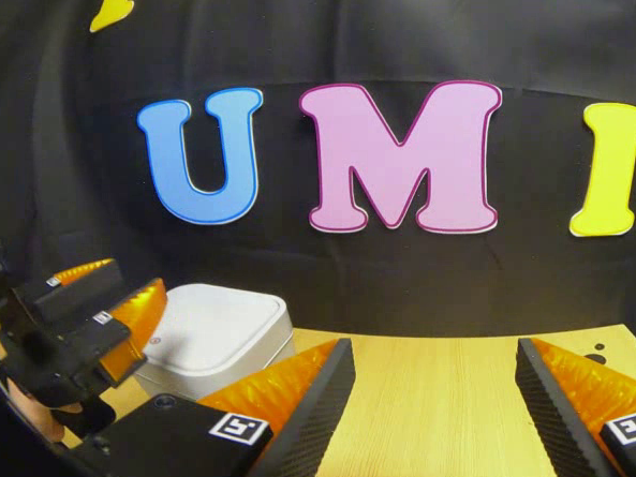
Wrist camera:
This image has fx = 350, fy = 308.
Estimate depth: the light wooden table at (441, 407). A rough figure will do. 0.53 m
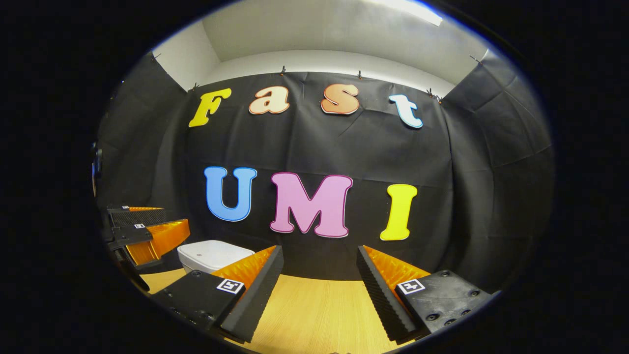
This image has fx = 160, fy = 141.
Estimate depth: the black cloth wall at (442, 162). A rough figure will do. 0.67 m
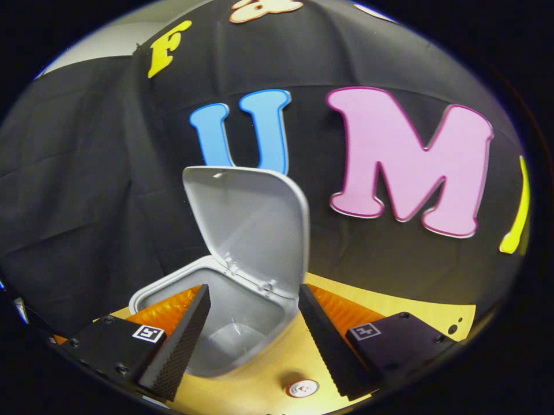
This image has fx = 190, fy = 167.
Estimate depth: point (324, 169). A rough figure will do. 0.40 m
